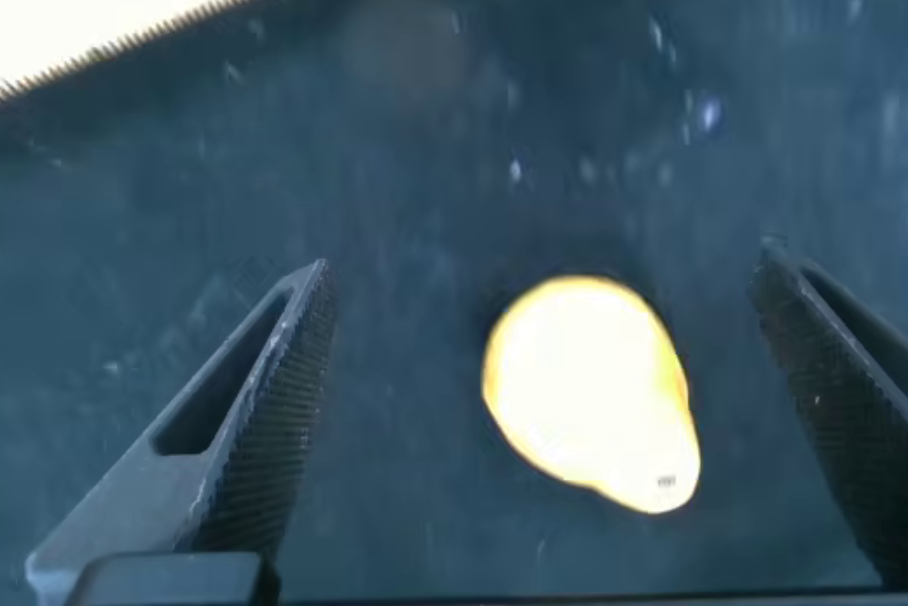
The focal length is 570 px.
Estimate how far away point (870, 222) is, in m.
0.23
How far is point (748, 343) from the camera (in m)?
0.23
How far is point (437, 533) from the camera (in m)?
0.23
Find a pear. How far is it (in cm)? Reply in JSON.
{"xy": [594, 393], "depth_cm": 16.4}
